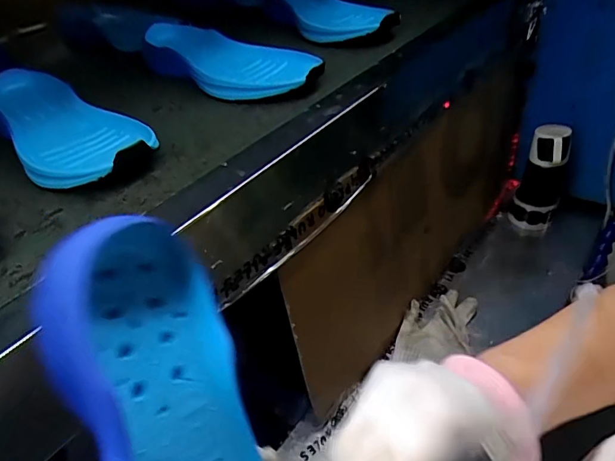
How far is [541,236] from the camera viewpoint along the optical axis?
0.880 metres

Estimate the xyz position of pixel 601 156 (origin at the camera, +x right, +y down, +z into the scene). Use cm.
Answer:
(55.4, -14.0, 81.5)

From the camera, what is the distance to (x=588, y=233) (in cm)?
86.9

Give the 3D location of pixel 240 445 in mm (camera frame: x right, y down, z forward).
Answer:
(-35, 113, 228)

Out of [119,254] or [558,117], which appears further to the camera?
[558,117]

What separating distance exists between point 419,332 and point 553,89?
1.683ft

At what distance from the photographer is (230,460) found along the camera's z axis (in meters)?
0.223

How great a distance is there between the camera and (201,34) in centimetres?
57.8

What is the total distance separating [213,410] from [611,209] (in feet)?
3.022

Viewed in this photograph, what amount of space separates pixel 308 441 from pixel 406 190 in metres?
0.373

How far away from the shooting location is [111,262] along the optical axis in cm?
20.7

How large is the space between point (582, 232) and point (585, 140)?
0.191m

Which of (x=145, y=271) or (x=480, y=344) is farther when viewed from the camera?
(x=480, y=344)

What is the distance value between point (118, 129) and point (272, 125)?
0.496 feet

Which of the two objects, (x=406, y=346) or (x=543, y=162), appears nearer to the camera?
(x=406, y=346)

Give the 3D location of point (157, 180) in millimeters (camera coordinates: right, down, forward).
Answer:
(-131, -44, 378)

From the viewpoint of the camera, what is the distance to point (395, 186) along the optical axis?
1.907ft

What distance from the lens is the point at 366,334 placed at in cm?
64.8

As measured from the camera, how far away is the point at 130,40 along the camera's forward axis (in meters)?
0.653

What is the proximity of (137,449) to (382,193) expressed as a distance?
432 millimetres

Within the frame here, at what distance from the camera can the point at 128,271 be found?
0.700 feet

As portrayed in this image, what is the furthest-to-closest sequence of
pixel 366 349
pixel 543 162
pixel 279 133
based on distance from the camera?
pixel 543 162 → pixel 366 349 → pixel 279 133

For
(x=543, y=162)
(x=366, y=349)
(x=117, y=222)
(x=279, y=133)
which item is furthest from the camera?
(x=543, y=162)
